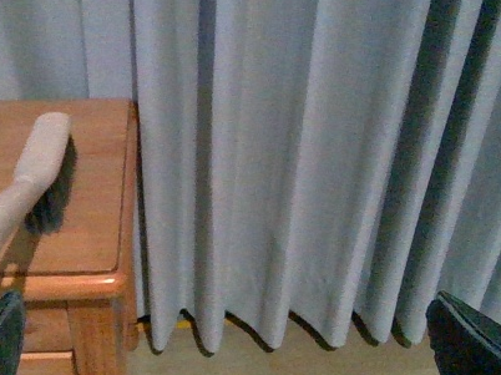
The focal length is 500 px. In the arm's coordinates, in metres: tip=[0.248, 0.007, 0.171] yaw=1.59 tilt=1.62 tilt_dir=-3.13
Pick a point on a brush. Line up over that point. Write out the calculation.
Brush: pixel (19, 194)
Where the gripper would land: below the image
Offset right in the image ≈ -0.128 m
Offset up in the image ≈ 0.240 m
Image right, in the arm's axes = (cos(yaw), sin(yaw)) = (cos(1.59), sin(1.59)) = (-0.019, 1.000)
Image up, in the arm's axes = (-sin(yaw), cos(yaw)) = (-1.000, -0.019)
Move = offset right · image right + offset up · image up = -0.128 · (-0.019, 1.000) + 0.240 · (-1.000, -0.019) = (-0.238, -0.133) m
Goal = tip + move = (0.248, 0.007) + (-0.238, -0.133) = (0.010, -0.126) m
Length of the move = √((-0.238)² + (-0.133)²) = 0.273 m
Lined up already (within 0.02 m)? 0.273 ≥ 0.02, so no
